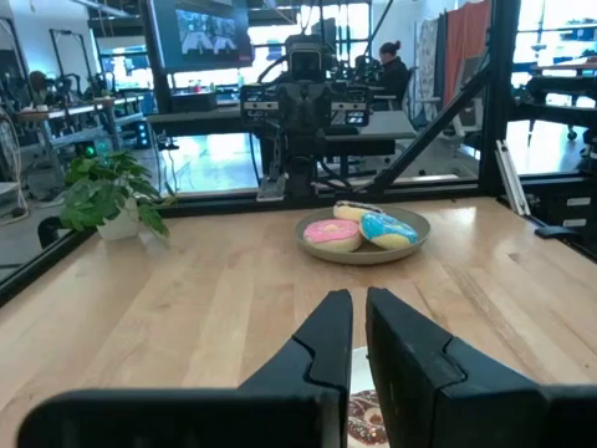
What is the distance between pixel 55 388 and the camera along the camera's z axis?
35.5 centimetres

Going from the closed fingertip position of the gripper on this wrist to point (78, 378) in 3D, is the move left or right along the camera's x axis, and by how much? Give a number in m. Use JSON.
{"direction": "left", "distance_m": 0.211}

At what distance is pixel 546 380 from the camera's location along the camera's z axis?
12.22 inches

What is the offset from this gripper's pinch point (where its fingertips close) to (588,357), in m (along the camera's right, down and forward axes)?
(0.234, 0.095, 0.221)

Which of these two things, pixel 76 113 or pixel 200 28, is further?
pixel 76 113

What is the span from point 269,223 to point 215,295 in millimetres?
248

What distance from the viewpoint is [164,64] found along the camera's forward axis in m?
1.20

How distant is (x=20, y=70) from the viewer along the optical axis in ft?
13.24

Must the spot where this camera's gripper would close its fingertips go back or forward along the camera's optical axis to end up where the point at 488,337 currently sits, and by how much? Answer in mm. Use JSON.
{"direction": "forward", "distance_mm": 259}

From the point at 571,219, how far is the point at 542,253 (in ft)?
1.15

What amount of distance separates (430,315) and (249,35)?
144.2 centimetres

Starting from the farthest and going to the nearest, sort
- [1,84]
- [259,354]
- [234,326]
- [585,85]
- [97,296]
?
[1,84], [585,85], [97,296], [234,326], [259,354]

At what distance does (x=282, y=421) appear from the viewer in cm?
3.6

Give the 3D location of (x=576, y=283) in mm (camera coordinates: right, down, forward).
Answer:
(319, 68, 444)

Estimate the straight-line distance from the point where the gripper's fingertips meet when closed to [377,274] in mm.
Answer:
409

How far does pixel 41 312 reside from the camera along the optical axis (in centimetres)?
47.9

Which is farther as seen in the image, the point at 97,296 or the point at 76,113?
the point at 76,113

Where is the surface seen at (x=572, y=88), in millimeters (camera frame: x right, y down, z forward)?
(558, -275, 789)

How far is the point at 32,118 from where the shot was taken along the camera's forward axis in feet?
12.60

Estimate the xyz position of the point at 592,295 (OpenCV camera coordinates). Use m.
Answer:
(0.318, 0.077, 0.417)

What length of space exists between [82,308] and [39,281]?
125 mm

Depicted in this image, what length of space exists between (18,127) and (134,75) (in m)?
1.23

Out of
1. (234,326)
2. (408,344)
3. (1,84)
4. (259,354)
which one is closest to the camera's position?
(408,344)

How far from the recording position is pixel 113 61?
4.30m

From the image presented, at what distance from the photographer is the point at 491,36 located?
68.7 centimetres

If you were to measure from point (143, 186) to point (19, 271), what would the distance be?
0.706 feet
